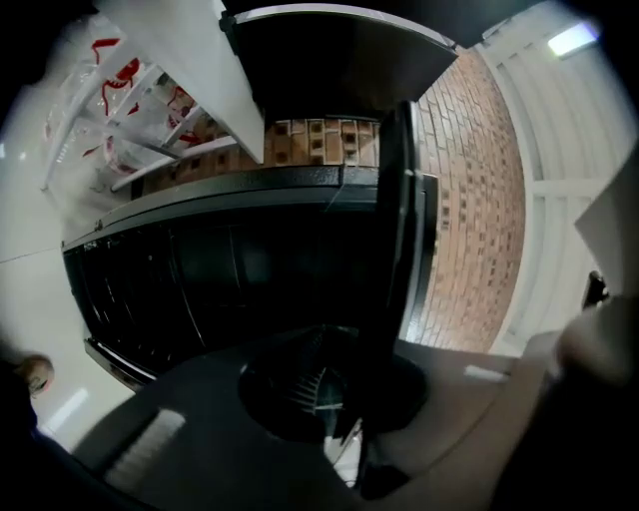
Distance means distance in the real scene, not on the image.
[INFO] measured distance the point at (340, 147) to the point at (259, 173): 464 mm
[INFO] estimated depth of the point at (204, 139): 406 mm
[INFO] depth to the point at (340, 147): 451 mm
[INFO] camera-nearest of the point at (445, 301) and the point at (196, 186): the point at (196, 186)
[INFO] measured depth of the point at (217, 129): 402 mm
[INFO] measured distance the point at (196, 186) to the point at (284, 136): 468 mm
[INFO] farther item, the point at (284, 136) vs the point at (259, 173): the point at (284, 136)
